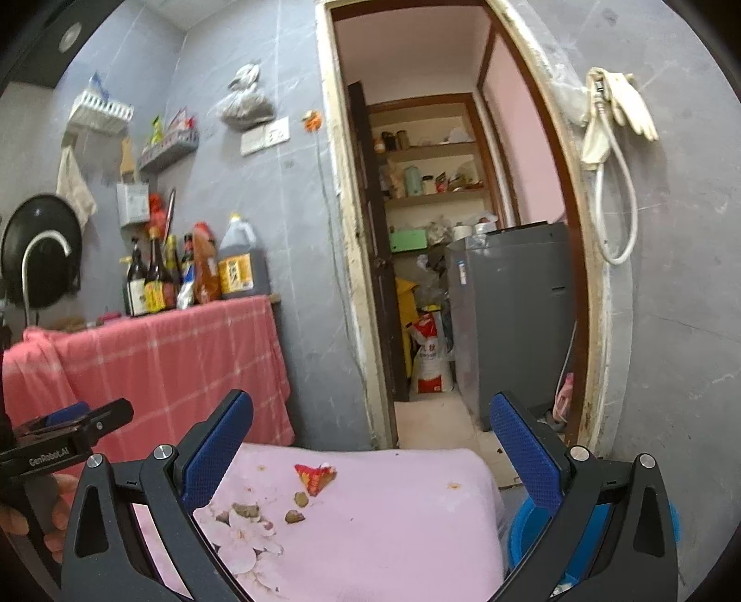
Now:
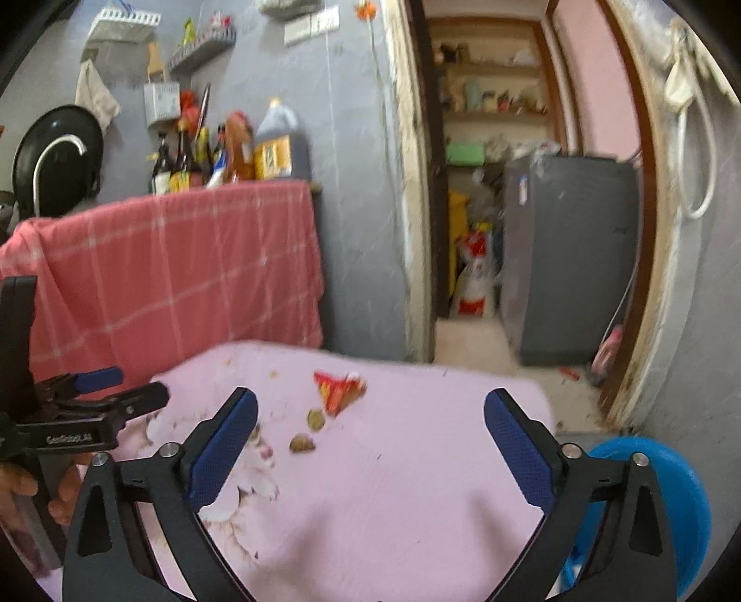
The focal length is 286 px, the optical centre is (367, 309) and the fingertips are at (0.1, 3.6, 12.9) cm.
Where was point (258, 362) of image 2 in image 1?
[246, 460]
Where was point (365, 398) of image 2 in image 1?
[336, 480]
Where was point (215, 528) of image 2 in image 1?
[240, 576]
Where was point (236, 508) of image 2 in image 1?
[255, 562]
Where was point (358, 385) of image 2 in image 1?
[329, 472]
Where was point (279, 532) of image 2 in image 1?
[290, 573]
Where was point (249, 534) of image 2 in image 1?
[268, 577]
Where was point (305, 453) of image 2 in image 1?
[297, 523]
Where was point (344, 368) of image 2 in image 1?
[318, 460]
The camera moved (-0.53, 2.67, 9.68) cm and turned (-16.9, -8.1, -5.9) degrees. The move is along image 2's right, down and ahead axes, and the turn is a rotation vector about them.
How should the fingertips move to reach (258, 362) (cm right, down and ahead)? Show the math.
In image 1: (246, 460)
Lens distortion: too large to triangulate
Depth by eye ≈ 33.8 cm
Right of the camera ≈ -13.8 cm
Down from the camera ≈ 6.8 cm
From the fingertips = (right, down, depth) - fingertips = (-13.8, 6.8, 33.8) - (0.1, 3.6, 12.9) = (-13.9, 3.2, 20.9) cm
Between the fingers? no
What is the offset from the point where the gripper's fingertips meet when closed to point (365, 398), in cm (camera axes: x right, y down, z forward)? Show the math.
In image 1: (336, 480)
Lens distortion: too large to triangulate
Depth by eye ≈ 27.5 cm
Right of the camera ≈ -0.2 cm
Down from the camera ≈ 8.9 cm
From the fingertips = (right, down, depth) - fingertips = (-0.2, 8.9, 27.5) - (0.1, 3.6, 12.9) = (-0.3, 5.3, 14.6) cm
Between the fingers? no
